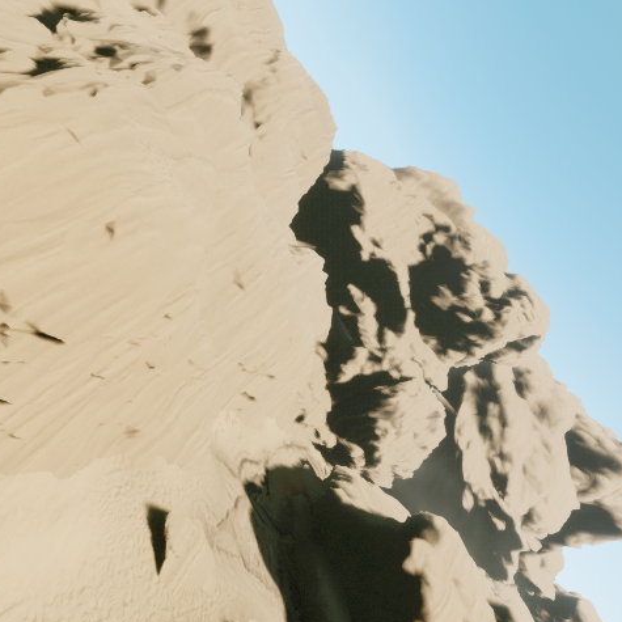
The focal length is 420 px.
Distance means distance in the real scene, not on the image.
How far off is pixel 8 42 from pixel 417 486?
67.4 meters

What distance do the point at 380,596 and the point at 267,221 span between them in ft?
97.0

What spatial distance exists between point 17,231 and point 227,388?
25.8 metres

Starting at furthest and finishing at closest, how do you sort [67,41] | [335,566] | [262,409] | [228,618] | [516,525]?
1. [516,525]
2. [262,409]
3. [335,566]
4. [228,618]
5. [67,41]

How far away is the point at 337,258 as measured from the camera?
59864mm

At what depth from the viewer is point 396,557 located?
104 ft

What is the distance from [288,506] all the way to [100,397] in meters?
24.2

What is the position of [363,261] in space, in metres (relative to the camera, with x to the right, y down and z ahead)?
(7.38, -7.18, 59.44)

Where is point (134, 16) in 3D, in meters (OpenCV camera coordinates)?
(-10.87, -18.14, 24.56)

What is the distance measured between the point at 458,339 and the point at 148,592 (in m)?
50.0

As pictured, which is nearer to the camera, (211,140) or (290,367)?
(211,140)

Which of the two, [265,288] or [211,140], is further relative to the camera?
[265,288]

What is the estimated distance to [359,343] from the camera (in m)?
56.0

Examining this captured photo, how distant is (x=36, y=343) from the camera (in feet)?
40.3

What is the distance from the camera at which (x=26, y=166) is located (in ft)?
37.0

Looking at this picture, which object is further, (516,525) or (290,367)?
(516,525)

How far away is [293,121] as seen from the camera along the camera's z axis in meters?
44.4

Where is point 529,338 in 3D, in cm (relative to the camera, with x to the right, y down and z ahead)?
(3384, 410, 6636)

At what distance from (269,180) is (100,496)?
28.9 m

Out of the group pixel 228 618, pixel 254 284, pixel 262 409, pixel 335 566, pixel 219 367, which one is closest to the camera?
pixel 228 618

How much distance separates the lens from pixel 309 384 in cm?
5228

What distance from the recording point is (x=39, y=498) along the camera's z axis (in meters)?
15.8

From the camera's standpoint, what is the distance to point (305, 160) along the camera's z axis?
54072 mm
